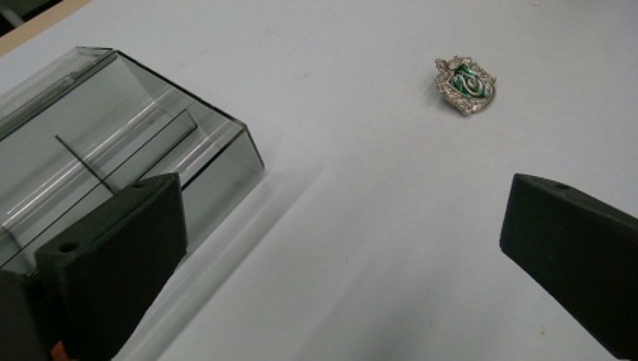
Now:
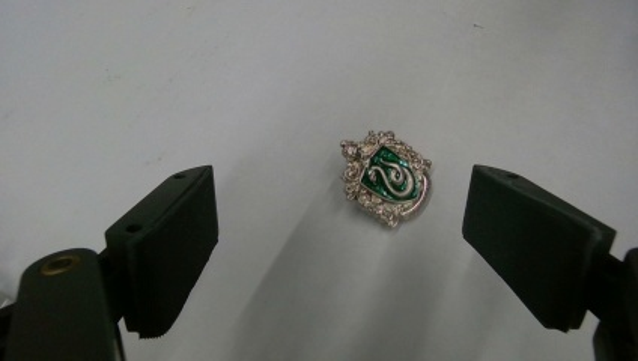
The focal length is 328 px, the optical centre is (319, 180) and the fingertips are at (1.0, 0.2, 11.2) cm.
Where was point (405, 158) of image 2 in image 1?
[478, 73]
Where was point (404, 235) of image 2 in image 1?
[475, 119]
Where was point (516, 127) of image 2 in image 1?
[561, 64]
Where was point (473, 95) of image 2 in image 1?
[529, 44]
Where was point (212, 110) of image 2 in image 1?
[341, 50]
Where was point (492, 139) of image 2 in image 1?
[542, 70]
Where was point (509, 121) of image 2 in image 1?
[555, 60]
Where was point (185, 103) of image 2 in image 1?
[322, 46]
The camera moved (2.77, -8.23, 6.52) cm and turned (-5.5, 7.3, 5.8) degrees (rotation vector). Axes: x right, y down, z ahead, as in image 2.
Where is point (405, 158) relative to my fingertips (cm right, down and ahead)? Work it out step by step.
Match in image 1: (478, 73)
Lens distortion: small
Without the rotation = (478, 73) rotated by (5.5, -7.3, -5.8) degrees = (421, 30)
Shift in y = 30 - 158 = -128 px
Pixels from centre = 30 - 180 = -150 px
Depth = (focal length × move down - pixels from centre × move ahead) / shift = (328 × (-8.23) - (-150) × 6.52) / (-128) = (-2699.44 - (-978)) / (-128) = -1721.44 / (-128) = 13.4 cm
Right of the camera = (x - centre x) × depth / focal length = (405 - 319) × 13.4 / 328 = 3.5 cm
Down from the camera = (y - centre y) × depth / focal length = (158 - 180) × 13.4 / 328 = -0.9 cm
Offset = (right, down, depth) - fingertips = (3.5, -0.9, 13.4) - (1.0, 0.2, 11.2) = (2.5, -1.1, 2.2) cm
Between the fingers? no
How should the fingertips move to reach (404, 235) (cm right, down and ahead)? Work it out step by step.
Match in image 1: (475, 119)
Lens distortion: small
Without the rotation = (475, 119) rotated by (5.5, -7.3, -5.8) degrees = (421, 76)
Shift in y = 76 - 235 = -159 px
Pixels from centre = 76 - 180 = -104 px
Depth = (focal length × move down - pixels from centre × move ahead) / shift = (328 × (-8.23) - (-104) × 6.52) / (-159) = (-2699.44 - (-678.08)) / (-159) = -2021.36 / (-159) = 12.7 cm
Right of the camera = (x - centre x) × depth / focal length = (404 - 319) × 12.7 / 328 = 3.3 cm
Down from the camera = (y - centre y) × depth / focal length = (235 - 180) × 12.7 / 328 = 2.1 cm
Offset = (right, down, depth) - fingertips = (3.3, 2.1, 12.7) - (1.0, 0.2, 11.2) = (2.3, 1.9, 1.5) cm
Between the fingers? no
